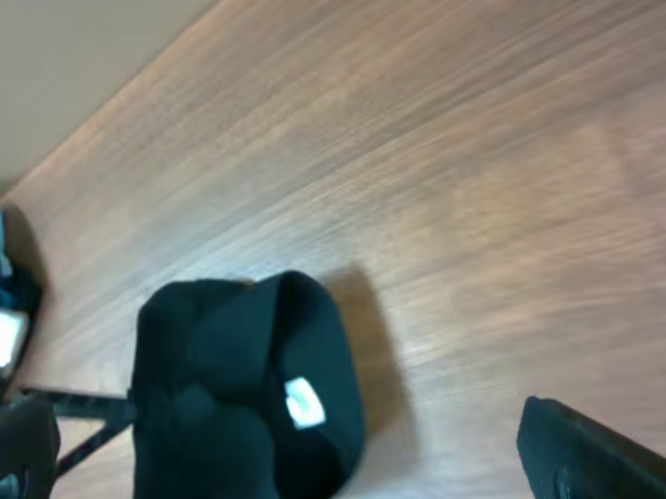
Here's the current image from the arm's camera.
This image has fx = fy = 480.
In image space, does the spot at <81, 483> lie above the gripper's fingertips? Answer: No.
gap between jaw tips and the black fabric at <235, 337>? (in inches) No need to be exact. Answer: Roughly 11 inches.
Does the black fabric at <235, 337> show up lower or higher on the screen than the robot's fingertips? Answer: Higher.
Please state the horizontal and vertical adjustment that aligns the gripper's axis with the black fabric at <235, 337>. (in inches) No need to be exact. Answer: 2 inches to the left, then 6 inches down.
